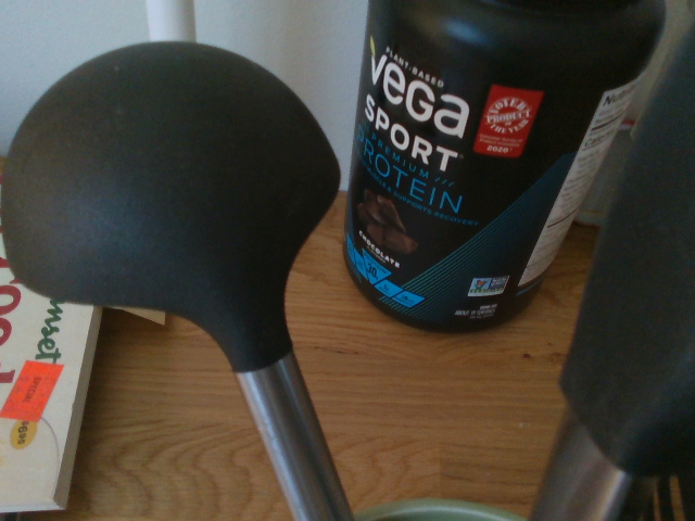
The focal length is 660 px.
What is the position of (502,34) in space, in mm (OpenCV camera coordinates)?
(57, -82, 247)

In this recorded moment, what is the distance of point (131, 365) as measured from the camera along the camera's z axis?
36.8cm

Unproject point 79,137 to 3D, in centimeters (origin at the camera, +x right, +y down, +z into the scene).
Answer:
(-5.3, -2.3, 13.1)

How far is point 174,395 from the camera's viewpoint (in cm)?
35.9

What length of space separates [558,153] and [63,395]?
253 mm

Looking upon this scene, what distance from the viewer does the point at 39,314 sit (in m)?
0.34

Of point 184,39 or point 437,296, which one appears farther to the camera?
point 437,296

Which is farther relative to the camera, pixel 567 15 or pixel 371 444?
pixel 371 444

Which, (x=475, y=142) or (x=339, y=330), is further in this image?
(x=339, y=330)

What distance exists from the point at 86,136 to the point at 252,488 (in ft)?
0.80

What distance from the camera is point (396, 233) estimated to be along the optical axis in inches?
13.44

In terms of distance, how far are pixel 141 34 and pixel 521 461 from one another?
1.048ft

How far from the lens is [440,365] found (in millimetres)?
391

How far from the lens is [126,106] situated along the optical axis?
132 millimetres

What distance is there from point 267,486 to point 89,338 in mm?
119

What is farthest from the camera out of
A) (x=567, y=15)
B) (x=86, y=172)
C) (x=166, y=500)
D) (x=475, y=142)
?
(x=166, y=500)

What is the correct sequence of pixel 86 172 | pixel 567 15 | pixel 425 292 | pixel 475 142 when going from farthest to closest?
pixel 425 292, pixel 475 142, pixel 567 15, pixel 86 172

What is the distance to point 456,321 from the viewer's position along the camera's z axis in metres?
0.39

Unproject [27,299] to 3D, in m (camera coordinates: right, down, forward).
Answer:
(-0.168, 0.023, 0.347)

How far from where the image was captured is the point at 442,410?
14.54 inches

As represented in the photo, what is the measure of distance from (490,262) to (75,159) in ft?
0.82

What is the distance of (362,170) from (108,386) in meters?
0.18

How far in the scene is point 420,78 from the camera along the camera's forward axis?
0.27 m
